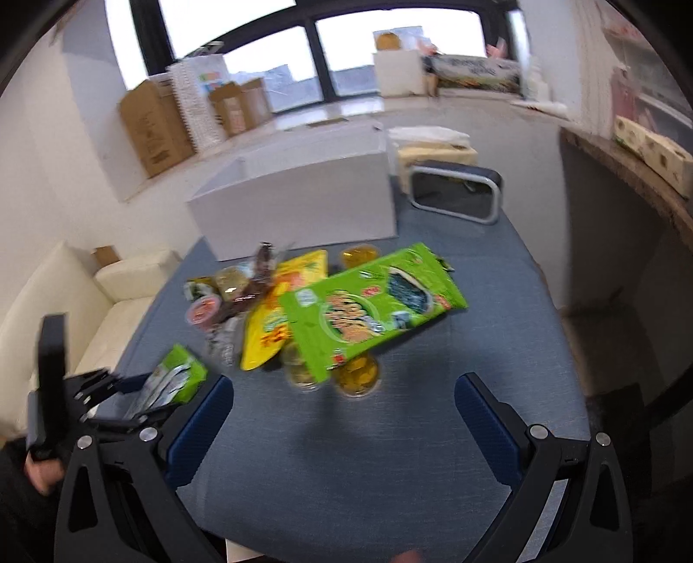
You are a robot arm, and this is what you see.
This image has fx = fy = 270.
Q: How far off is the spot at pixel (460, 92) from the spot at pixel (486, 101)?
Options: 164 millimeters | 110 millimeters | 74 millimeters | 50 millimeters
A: 110 millimeters
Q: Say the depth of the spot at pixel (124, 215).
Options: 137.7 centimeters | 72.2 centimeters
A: 72.2 centimeters
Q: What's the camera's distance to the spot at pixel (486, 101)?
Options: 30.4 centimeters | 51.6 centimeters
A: 51.6 centimeters
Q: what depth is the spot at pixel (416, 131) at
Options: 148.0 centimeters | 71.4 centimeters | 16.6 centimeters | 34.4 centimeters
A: 34.4 centimeters
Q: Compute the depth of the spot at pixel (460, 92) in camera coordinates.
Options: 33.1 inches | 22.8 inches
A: 22.8 inches
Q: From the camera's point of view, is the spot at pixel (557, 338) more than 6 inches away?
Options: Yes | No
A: Yes
